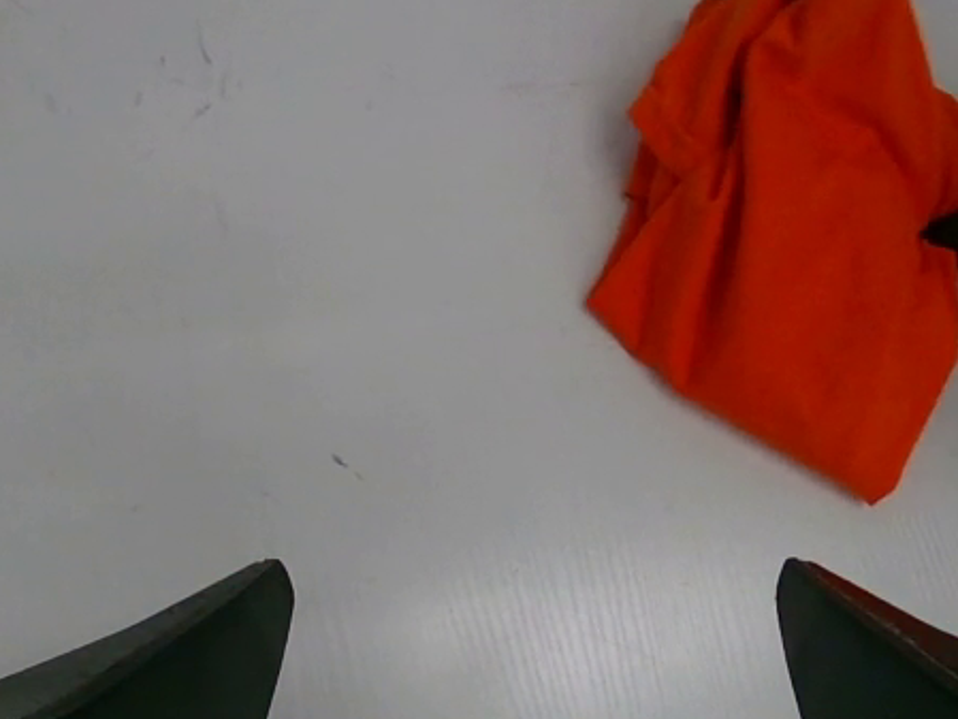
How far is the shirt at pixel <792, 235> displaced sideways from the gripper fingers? Right by 10.9 centimetres.
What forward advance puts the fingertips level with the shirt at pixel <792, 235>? Around 22.5 centimetres.
